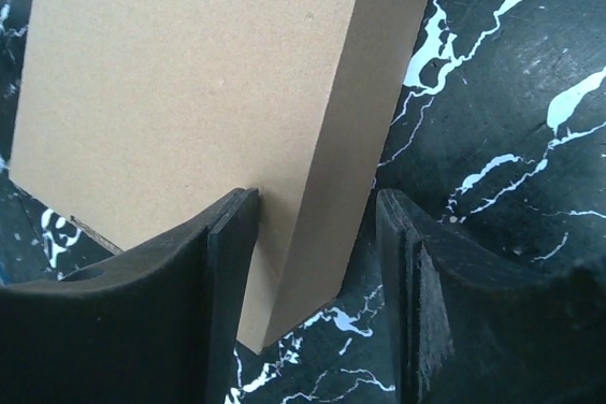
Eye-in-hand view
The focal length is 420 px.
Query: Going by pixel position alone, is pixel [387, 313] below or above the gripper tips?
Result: In the image, pixel [387, 313] is below the gripper tips.
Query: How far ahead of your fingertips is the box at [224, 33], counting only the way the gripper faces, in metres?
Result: Looks like 0.048 m.
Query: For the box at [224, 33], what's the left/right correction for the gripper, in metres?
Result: From here, 0.032 m left.
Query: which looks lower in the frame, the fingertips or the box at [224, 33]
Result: The fingertips are lower in the frame.
